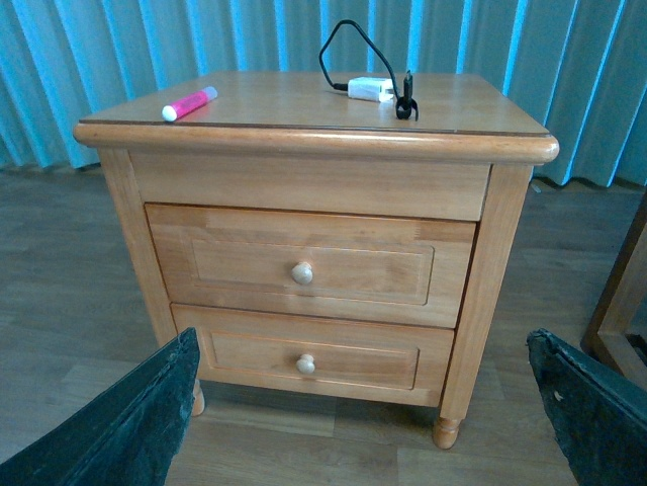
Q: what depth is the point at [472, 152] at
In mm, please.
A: 364 millimeters from the camera.
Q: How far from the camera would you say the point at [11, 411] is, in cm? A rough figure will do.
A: It's roughly 69 centimeters from the lens.
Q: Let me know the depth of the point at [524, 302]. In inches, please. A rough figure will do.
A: The depth is 36 inches.
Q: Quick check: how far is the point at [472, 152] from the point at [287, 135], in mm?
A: Around 173 millimeters.
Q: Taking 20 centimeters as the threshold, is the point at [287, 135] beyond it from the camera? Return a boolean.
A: true
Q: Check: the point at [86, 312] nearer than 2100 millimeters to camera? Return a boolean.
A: true
